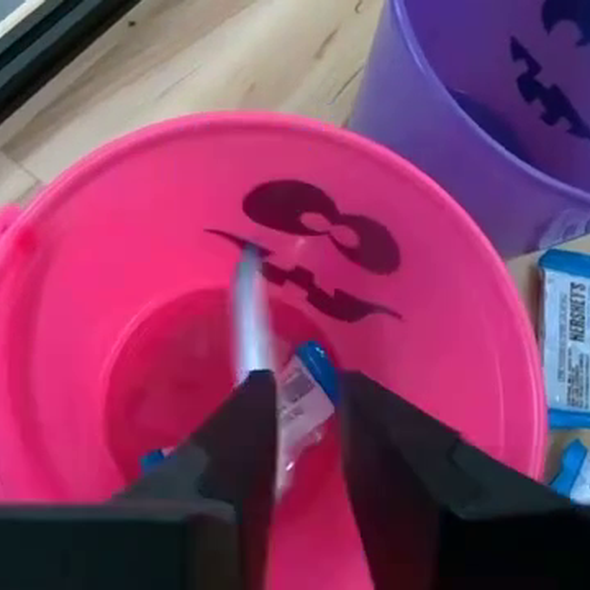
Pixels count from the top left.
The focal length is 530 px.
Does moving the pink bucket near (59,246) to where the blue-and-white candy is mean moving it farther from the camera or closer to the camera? farther
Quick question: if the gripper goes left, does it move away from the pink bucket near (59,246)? no
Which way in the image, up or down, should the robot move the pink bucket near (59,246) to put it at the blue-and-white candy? down
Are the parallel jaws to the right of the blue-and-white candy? no
